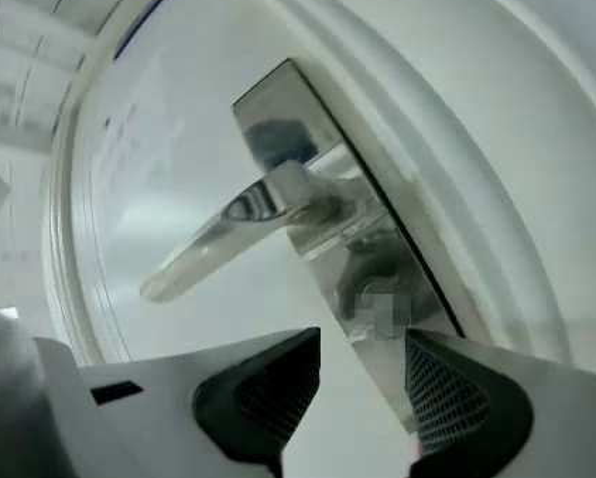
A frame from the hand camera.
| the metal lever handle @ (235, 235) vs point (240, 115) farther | point (240, 115) |
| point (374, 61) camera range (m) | 0.090 |
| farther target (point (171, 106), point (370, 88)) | point (171, 106) |
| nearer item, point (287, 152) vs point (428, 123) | point (428, 123) |
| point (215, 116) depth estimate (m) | 0.193 |
